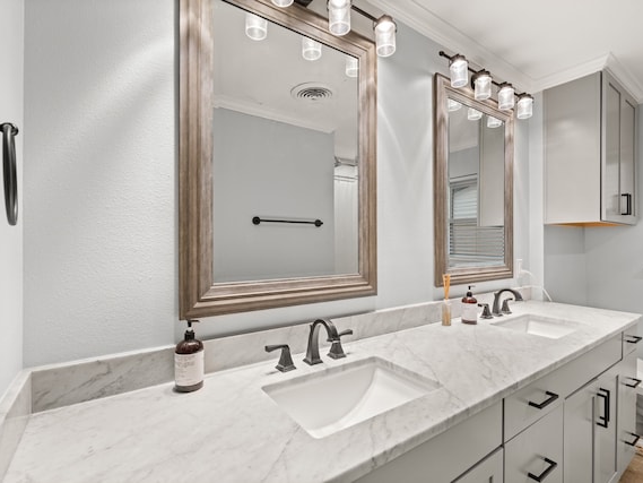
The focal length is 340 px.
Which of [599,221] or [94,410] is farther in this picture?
[599,221]

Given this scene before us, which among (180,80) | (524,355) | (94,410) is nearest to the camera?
(94,410)

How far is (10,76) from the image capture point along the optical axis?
2.36 feet

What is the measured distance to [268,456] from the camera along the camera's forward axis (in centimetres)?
64

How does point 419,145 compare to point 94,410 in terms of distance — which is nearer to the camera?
point 94,410

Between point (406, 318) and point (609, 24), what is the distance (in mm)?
1845

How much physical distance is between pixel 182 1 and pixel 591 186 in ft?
7.94

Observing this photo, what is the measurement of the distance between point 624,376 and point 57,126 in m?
2.53

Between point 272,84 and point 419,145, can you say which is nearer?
point 272,84

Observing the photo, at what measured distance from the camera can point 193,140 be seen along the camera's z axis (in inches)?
39.9

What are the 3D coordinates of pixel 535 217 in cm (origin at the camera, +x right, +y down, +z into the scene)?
(149, -17, 237)

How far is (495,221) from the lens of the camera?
82.4 inches

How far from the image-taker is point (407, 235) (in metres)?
1.60

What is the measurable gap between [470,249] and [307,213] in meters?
1.09

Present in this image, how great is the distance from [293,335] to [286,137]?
708mm

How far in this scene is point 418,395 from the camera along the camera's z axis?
101cm

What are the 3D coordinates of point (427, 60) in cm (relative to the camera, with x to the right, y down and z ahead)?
(53, -91, 171)

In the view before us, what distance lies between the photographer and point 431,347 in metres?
1.28

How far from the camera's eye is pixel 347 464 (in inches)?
24.1

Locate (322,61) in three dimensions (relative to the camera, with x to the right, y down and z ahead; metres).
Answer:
(0.00, -0.70, 1.33)

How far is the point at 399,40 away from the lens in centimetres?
158

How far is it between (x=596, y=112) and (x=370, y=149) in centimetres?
172

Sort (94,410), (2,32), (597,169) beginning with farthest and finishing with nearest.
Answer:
(597,169), (94,410), (2,32)
